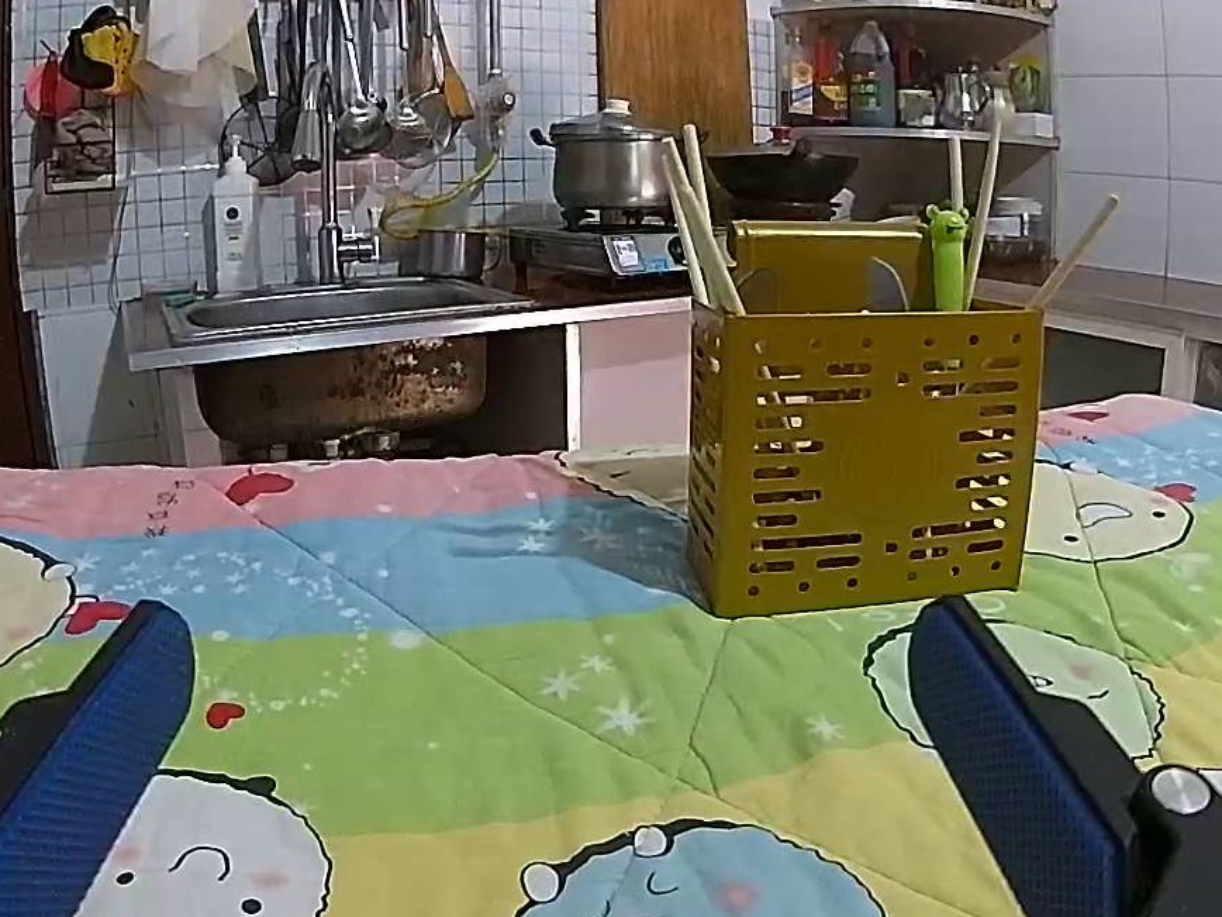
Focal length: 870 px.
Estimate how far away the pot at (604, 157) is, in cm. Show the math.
Real size: about 17.5 cm
Edge pixels: (600, 110), (602, 210)
Size in the image = sqrt((602 - 600)^2 + (210 - 110)^2) = 100 px
Distance = focal length * real size / size in the image = 870 * 17.5 / 100 = 152.2 cm
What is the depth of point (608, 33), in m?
1.823
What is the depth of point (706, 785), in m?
0.242
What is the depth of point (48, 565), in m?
0.377
